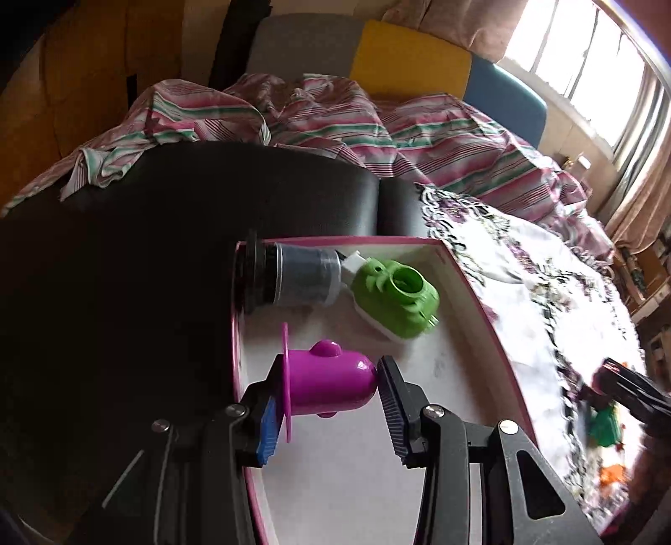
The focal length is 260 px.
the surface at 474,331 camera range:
197 millimeters
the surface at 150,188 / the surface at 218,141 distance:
169 millimeters
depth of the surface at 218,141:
370 millimeters
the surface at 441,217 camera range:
319 millimeters
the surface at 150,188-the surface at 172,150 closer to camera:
the surface at 150,188
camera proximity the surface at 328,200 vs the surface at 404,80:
the surface at 328,200
